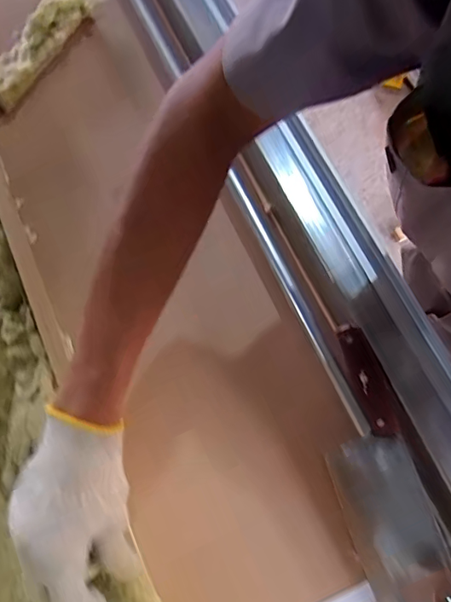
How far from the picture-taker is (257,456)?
0.547 m

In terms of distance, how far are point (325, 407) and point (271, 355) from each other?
87 millimetres

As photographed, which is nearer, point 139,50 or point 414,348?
point 414,348

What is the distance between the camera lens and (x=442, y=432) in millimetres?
527

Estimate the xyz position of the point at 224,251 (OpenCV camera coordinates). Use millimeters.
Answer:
(-1, -55, 550)

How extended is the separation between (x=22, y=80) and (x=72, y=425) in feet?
1.785

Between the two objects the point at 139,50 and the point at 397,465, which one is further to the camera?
the point at 139,50

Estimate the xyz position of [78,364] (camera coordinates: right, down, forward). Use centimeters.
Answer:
(-10.9, 4.7, 34.9)

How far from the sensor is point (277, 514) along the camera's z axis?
0.531m

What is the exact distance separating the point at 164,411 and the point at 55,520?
0.717 ft

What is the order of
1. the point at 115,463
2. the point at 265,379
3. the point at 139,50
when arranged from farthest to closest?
the point at 139,50 > the point at 265,379 > the point at 115,463

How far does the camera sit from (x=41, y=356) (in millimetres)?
508

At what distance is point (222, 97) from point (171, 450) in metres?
0.367

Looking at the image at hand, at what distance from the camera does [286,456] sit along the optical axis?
550 millimetres

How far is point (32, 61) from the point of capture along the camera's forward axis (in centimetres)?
69.2

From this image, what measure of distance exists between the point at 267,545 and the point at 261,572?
0.028 metres

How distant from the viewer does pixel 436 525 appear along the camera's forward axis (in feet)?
1.578

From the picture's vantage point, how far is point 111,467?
35.7cm

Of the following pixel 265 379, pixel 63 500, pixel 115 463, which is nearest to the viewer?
pixel 63 500

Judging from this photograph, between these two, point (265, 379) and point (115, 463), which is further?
point (265, 379)

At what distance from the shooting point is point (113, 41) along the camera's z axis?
0.843 m

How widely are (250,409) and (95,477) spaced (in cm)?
24.6

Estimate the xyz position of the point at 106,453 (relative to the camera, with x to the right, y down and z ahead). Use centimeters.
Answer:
(-9.0, 11.6, 35.5)
